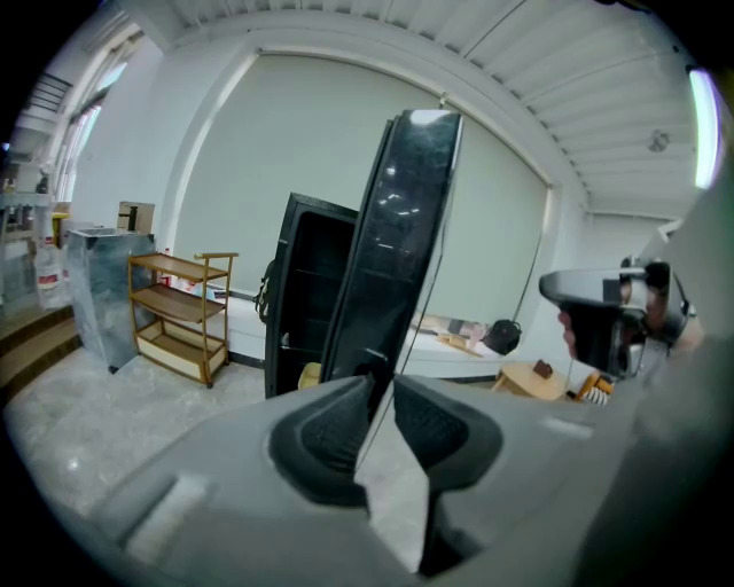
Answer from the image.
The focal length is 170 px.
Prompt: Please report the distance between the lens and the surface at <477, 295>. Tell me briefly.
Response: Roughly 155.2 cm.

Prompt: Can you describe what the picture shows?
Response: A fisheye view past a grey gripper with black finger pads shows a black cabinet with its glossy door open, a wooden shelf cart to the left, a large pale blind behind, and another device held by a hand on the right.

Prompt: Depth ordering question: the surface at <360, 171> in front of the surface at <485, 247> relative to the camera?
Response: Yes.

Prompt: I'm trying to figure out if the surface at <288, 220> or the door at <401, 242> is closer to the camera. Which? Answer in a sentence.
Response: The door at <401, 242> is closest.

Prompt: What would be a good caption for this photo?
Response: A gripper reaches toward the open door of a dark cabinet in a bright room with white walls.

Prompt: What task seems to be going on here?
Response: The gripper seems to be opening or closing the door of the black cabinet.

